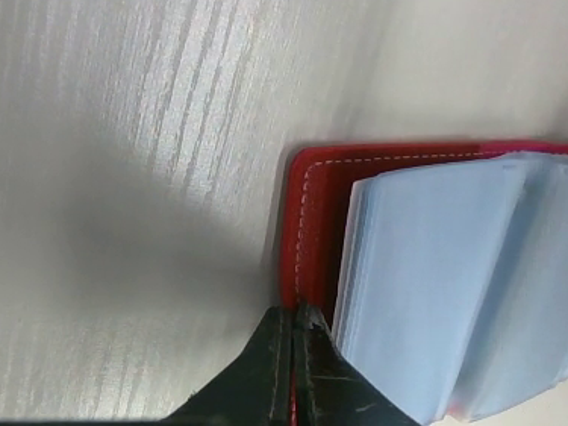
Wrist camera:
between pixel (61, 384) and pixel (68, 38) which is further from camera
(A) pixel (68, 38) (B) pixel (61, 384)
(B) pixel (61, 384)
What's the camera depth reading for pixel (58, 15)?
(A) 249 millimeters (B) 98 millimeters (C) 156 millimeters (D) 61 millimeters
(B) 98 millimeters
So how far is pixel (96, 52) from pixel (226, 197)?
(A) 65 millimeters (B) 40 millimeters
(B) 40 millimeters
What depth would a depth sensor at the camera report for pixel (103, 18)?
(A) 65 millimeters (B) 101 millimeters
(B) 101 millimeters
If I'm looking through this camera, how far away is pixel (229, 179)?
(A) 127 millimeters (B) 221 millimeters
(A) 127 millimeters
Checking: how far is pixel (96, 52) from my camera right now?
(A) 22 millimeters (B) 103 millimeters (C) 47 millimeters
(B) 103 millimeters
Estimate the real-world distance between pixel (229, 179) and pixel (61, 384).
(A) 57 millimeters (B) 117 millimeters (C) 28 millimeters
(A) 57 millimeters
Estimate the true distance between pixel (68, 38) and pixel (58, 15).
4 millimeters
